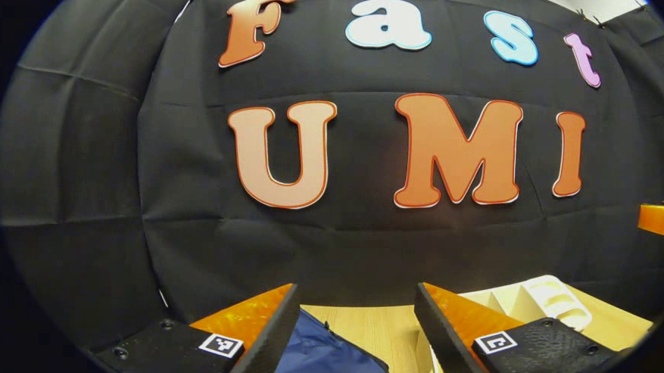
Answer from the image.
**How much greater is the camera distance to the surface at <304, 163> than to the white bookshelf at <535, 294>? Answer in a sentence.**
Behind the white bookshelf at <535, 294>, at a greater camera distance, sits the surface at <304, 163>, by 343 millimeters.

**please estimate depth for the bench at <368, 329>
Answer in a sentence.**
The bench at <368, 329> appears at a camera distance of 640 millimeters.

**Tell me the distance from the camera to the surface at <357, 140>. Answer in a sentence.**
The surface at <357, 140> appears at a camera distance of 686 millimeters.

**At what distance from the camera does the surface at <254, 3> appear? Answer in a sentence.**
Looking through the camera, the surface at <254, 3> is about 675 millimeters away.

